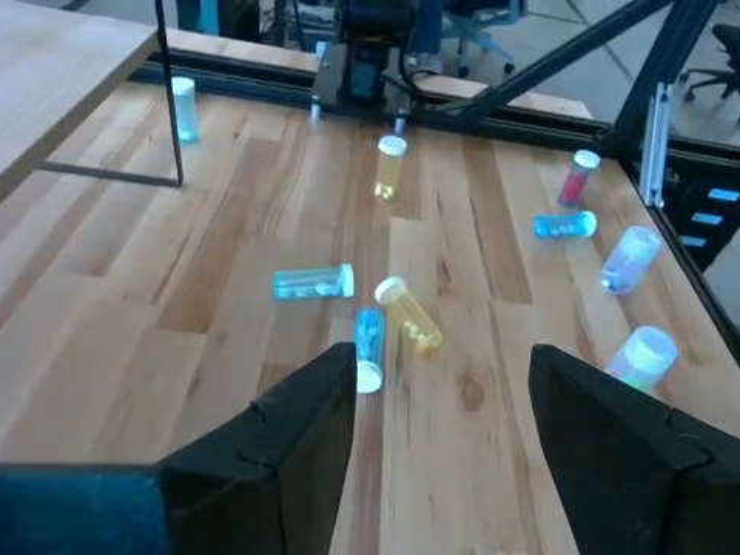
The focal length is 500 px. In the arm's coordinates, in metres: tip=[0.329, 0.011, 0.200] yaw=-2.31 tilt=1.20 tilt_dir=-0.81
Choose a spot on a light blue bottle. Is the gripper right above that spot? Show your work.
Light blue bottle: pixel (555, 225)
Where the gripper would land: below the image
Offset right in the image ≈ 0.178 m
Offset up in the image ≈ 0.360 m
Image right, in the arm's axes = (cos(yaw), sin(yaw)) = (cos(-2.31), sin(-2.31)) = (-0.674, -0.739)
Image up, in the arm's axes = (-sin(yaw), cos(yaw)) = (0.739, -0.674)
Move = offset right × image right + offset up × image up = 0.178 × (-0.674, -0.739) + 0.360 × (0.739, -0.674) = (0.146, -0.374) m
Target = tip + move = (0.329, 0.011) + (0.146, -0.374) = (0.475, -0.363) m
Length of the move = √(0.146² + (-0.374)²) = 0.401 m
Lined up (within 0.02 m)? 0.401 ≥ 0.02, so no
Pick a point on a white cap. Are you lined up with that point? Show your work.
White cap: pixel (392, 145)
Where the gripper would land: below the image
Offset right in the image ≈ -0.003 m
Offset up in the image ≈ 0.382 m
Image right, in the arm's axes = (cos(yaw), sin(yaw)) = (cos(-2.31), sin(-2.31)) = (-0.674, -0.739)
Image up, in the arm's axes = (-sin(yaw), cos(yaw)) = (0.739, -0.674)
Move = offset right × image right + offset up × image up = -0.003 × (-0.674, -0.739) + 0.382 × (0.739, -0.674) = (0.284, -0.255) m
Target = tip + move = (0.329, 0.011) + (0.284, -0.255) = (0.613, -0.244) m
Length of the move = √(0.284² + (-0.255)²) = 0.382 m
Lined up (within 0.02 m)? 0.382 ≥ 0.02, so no
